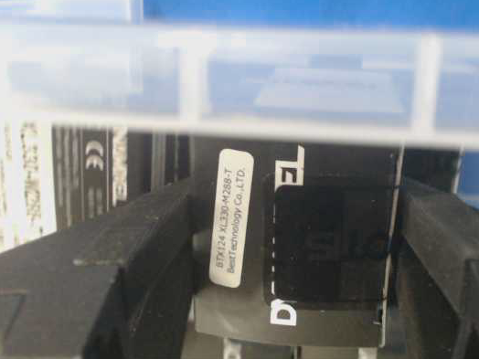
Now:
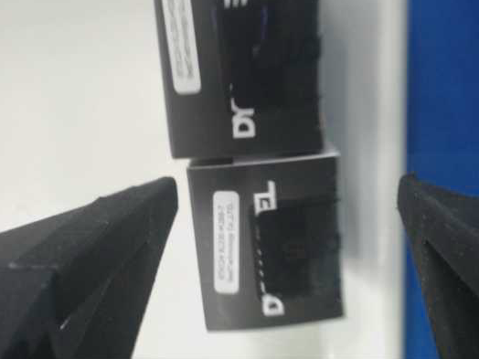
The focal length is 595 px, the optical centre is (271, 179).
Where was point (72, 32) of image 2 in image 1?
out of view
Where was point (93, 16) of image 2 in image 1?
out of view
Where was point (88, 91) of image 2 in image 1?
out of view
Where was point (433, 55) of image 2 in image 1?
out of view
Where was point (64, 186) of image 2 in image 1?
out of view
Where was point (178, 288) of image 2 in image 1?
out of view
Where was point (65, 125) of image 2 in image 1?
out of view
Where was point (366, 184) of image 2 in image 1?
out of view
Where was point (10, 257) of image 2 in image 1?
on the gripper
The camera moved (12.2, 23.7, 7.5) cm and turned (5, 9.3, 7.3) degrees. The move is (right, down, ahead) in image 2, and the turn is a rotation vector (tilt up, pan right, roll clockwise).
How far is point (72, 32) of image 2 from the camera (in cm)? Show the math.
Match in image 1: out of view, so can't triangulate
Estimated depth ≈ 23.2 cm
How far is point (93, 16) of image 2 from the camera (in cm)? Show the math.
Match in image 1: out of view, so can't triangulate
Estimated depth ≈ 23.0 cm
